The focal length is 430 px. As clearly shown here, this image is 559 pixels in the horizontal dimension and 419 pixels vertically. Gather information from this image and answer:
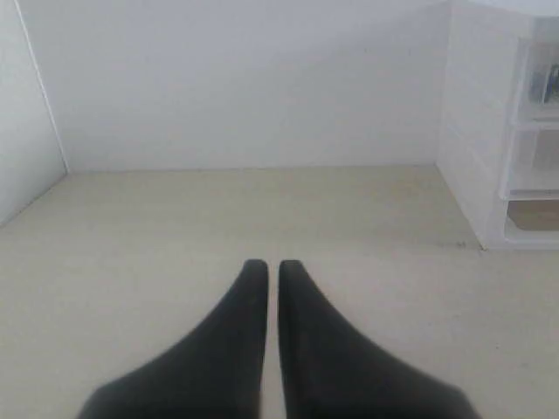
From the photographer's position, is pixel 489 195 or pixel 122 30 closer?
pixel 489 195

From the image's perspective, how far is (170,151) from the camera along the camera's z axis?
692 mm

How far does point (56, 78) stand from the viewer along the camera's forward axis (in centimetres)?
65.6

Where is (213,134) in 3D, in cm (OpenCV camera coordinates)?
(-10.0, -8.6, 67.1)

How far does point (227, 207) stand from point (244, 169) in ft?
0.407

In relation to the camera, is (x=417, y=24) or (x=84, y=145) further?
(x=84, y=145)

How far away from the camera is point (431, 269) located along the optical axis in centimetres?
42.8

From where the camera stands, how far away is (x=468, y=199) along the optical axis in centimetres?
51.5

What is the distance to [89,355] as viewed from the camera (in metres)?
0.369

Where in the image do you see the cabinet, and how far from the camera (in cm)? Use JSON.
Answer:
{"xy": [476, 132], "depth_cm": 48.4}

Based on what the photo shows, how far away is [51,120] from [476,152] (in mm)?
619

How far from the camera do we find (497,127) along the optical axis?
42.7 cm

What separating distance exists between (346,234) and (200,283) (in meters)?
0.174

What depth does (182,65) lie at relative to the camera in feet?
2.053

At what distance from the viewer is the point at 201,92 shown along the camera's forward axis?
641 mm

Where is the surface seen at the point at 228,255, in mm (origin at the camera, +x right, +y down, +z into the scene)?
(-56, 73, 483)

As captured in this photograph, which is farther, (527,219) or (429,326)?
(527,219)

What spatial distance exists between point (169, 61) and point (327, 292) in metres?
0.410
